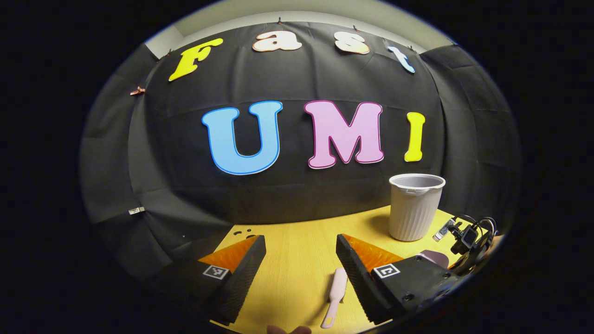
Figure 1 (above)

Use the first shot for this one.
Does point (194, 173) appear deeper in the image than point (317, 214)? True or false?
false
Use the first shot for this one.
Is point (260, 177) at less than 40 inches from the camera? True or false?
true
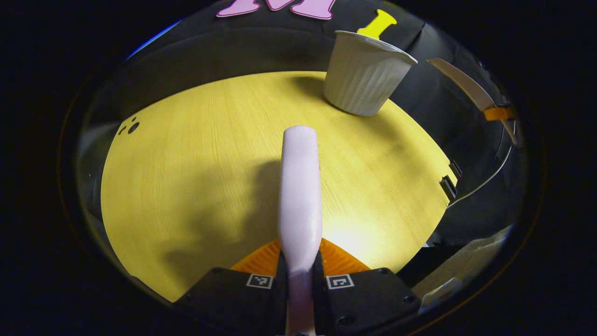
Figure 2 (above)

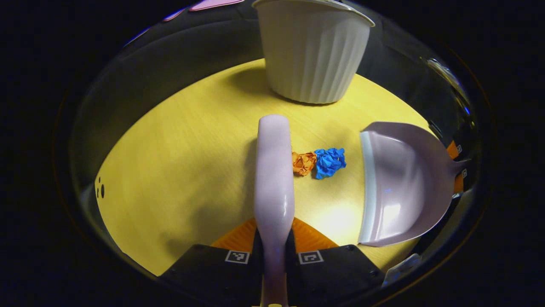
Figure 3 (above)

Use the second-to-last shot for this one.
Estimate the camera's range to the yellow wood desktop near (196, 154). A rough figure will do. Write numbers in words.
eight inches
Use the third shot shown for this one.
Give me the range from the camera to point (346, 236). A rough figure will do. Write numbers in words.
five inches
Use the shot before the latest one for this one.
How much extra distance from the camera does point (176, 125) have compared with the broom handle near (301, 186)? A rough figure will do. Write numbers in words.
five inches
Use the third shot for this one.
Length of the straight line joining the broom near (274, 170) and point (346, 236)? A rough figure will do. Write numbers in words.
six inches
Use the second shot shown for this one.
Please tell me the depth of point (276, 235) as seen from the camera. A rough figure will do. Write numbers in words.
seven inches
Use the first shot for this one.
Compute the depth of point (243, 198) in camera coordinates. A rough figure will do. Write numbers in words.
twenty-four inches
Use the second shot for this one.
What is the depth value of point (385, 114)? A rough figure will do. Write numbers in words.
fifteen inches
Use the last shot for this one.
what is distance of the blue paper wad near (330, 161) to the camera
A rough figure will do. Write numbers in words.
seven inches
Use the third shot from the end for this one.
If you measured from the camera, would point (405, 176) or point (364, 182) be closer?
point (405, 176)
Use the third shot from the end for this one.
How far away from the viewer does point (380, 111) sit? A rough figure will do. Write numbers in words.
twenty-two inches
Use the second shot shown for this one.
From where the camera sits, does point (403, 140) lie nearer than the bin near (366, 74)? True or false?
false
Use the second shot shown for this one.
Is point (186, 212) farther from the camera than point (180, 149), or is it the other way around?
point (180, 149)
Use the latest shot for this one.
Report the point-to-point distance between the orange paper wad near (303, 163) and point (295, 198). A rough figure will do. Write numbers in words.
two inches
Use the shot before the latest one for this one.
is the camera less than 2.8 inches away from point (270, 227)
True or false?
false
